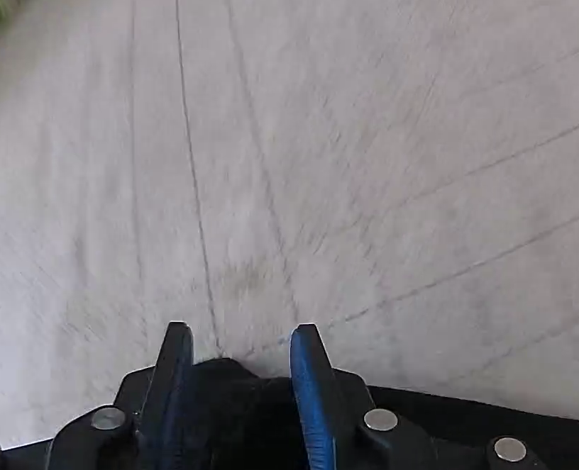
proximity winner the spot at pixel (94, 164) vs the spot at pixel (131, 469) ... the spot at pixel (131, 469)
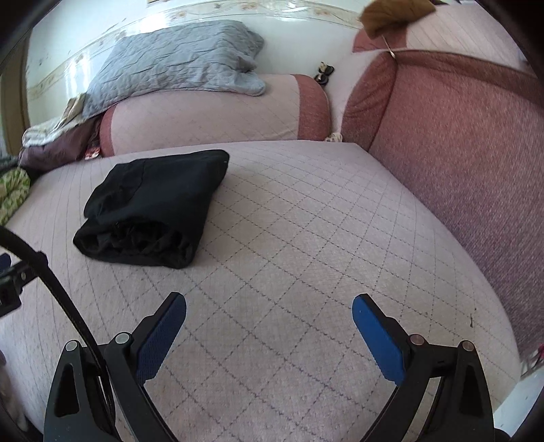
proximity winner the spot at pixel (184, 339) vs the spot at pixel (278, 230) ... the spot at pixel (184, 339)
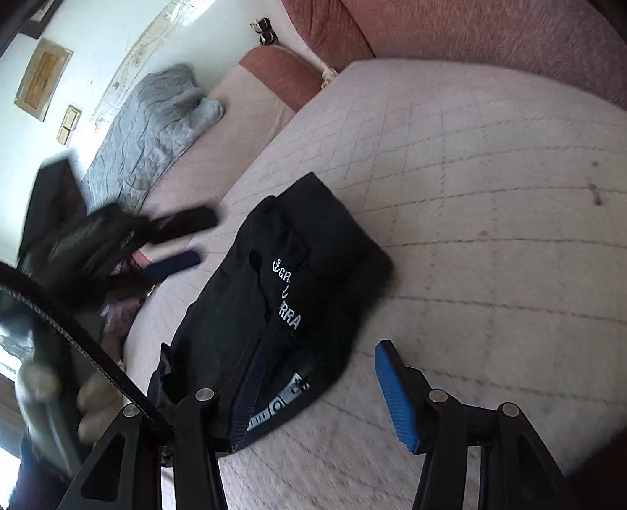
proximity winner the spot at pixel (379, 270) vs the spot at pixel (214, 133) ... the spot at pixel (379, 270)
